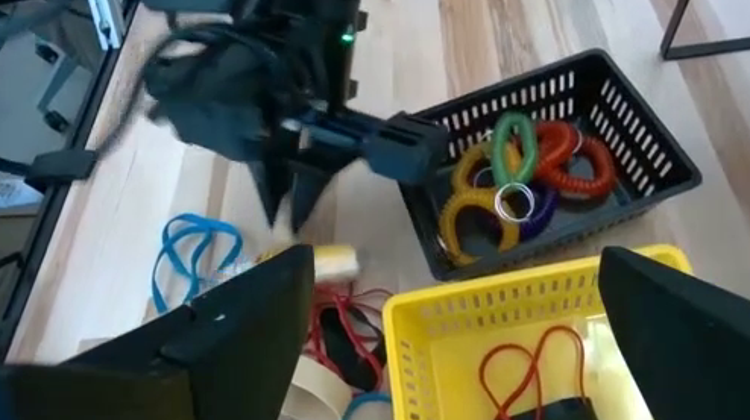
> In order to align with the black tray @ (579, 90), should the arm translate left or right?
To reach the black tray @ (579, 90), the hand has to go right.
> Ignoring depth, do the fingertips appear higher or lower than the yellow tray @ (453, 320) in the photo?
The fingertips are higher in the photo.
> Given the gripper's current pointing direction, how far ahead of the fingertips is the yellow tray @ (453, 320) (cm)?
Depth-wise, along the approach, the yellow tray @ (453, 320) lies in front of the fingers by 13.6 cm.
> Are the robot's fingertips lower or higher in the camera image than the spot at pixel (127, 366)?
The robot's fingertips are higher in the camera image.
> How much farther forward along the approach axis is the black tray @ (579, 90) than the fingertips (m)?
The approach depth from the fingertips to the black tray @ (579, 90) is about 0.241 m.
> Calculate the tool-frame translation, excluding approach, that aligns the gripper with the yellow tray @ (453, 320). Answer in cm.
The alignment correction needed for the yellow tray @ (453, 320) in the end effector's frame is 1.2 cm right and 11.6 cm down.
